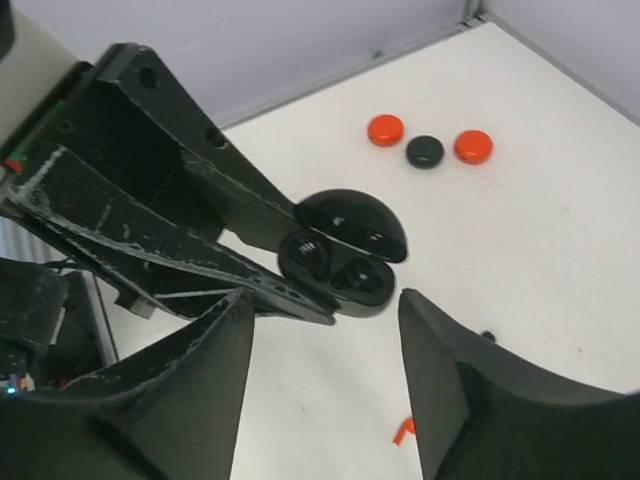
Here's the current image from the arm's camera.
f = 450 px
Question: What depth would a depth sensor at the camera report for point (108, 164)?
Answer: Depth: 17.0 cm.

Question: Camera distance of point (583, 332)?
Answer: Around 44.3 cm.

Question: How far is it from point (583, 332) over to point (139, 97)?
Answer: The distance is about 45.7 cm.

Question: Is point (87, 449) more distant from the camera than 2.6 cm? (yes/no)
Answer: Yes

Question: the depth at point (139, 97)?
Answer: Depth: 16.1 cm.

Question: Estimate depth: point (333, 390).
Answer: Its depth is about 43.5 cm.

